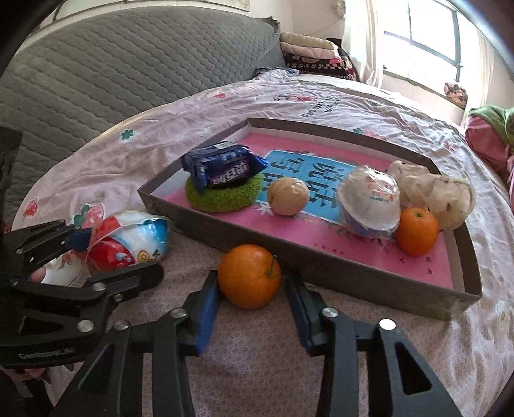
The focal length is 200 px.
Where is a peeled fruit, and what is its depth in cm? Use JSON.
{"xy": [288, 196], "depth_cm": 14.5}
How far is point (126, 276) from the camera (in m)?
0.10
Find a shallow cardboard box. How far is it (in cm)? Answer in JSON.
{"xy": [321, 271], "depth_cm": 10.9}
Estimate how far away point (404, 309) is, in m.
0.10
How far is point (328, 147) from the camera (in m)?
0.26
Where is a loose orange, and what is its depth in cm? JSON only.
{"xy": [249, 275], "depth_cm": 10.1}
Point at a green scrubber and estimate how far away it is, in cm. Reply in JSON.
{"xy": [225, 196], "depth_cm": 16.4}
